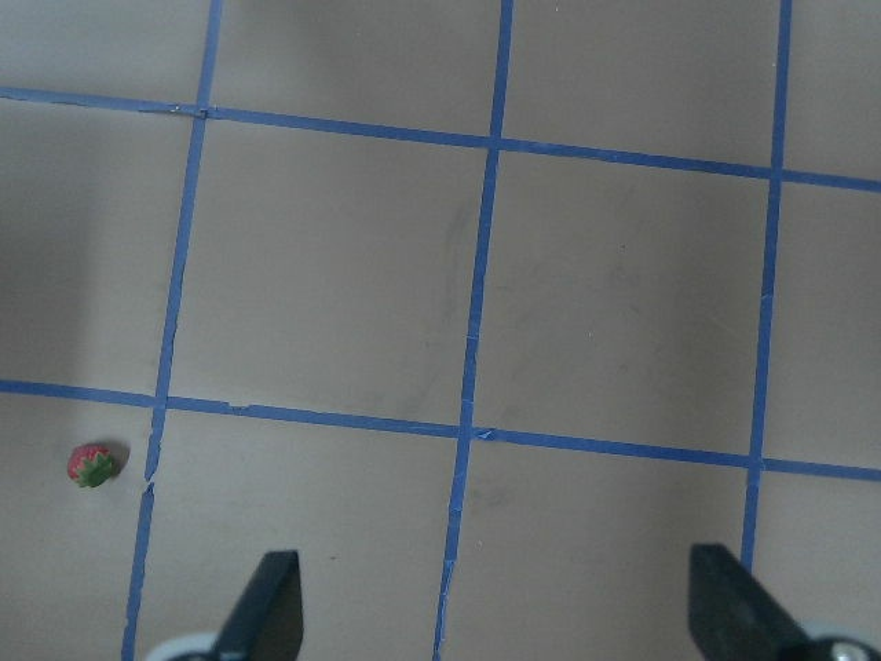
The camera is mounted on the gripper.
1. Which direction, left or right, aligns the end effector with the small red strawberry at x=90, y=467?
left
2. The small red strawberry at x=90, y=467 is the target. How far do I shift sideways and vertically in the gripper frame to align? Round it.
28 centimeters left and 8 centimeters down
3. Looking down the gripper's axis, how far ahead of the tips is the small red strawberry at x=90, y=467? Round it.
roughly 31 centimeters
